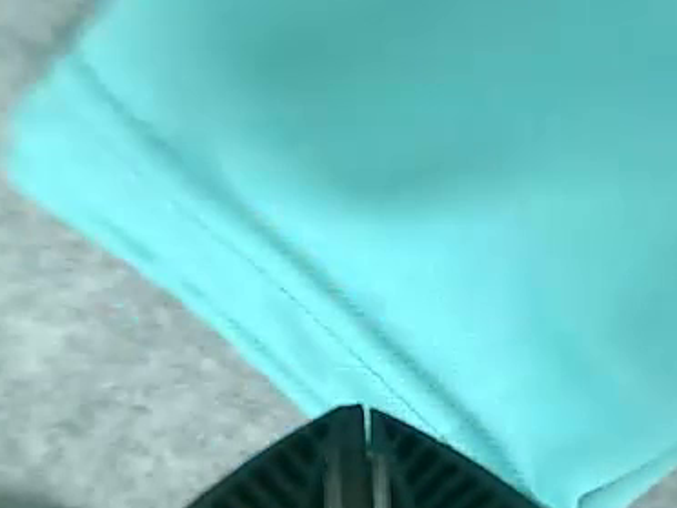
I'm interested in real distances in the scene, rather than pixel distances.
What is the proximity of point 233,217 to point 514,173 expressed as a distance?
0.058m

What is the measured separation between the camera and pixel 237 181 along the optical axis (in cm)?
16.8

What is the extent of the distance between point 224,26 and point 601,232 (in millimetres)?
84

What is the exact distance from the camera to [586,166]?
0.160 metres

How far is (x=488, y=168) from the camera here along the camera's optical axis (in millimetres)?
162

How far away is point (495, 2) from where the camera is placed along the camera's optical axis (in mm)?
153

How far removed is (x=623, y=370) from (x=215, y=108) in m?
0.102

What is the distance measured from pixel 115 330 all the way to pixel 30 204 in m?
0.032

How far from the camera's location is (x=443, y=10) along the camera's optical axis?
0.154 meters

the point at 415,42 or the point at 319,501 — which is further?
the point at 415,42

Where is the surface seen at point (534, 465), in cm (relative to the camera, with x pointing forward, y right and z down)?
(18.2, 4.4, 4.8)

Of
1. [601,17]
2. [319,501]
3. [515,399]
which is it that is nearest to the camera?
[319,501]

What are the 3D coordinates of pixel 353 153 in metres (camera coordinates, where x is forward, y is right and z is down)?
(0.164, 0.003, -0.020)

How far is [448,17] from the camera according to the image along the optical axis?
0.507 ft

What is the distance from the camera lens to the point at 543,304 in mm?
170

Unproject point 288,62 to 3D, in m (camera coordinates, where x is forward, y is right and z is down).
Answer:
(0.161, -0.009, -0.037)

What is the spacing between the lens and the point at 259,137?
0.165m

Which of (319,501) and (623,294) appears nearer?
(319,501)

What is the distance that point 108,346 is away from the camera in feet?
0.614

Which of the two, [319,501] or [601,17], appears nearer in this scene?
[319,501]

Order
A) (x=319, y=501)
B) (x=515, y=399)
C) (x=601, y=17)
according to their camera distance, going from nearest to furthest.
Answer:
(x=319, y=501) < (x=601, y=17) < (x=515, y=399)

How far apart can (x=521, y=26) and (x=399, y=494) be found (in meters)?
0.091

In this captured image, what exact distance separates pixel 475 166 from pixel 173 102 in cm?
6.0
